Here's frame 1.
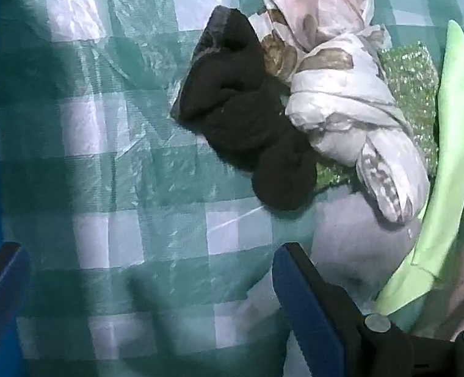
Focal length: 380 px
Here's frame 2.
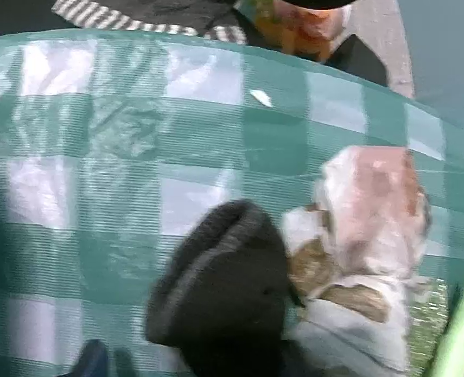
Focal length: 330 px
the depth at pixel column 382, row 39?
approximately 27.3 inches
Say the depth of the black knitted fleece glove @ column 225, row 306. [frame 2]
approximately 3.8 inches
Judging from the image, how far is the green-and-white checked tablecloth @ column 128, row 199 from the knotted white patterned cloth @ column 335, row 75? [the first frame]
approximately 4.6 inches
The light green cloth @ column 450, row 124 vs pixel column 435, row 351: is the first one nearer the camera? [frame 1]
nope
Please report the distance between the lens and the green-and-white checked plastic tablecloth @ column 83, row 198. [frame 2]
approximately 5.1 inches
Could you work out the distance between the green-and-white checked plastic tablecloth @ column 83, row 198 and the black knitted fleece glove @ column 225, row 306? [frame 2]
approximately 3.0 inches
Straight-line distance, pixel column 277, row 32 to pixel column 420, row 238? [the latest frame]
approximately 25.9 inches
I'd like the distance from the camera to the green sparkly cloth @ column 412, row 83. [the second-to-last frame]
approximately 8.0 inches
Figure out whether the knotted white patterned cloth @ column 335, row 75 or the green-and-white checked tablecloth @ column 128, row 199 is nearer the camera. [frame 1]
the knotted white patterned cloth
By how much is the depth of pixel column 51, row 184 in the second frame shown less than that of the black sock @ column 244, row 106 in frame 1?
1.1 inches
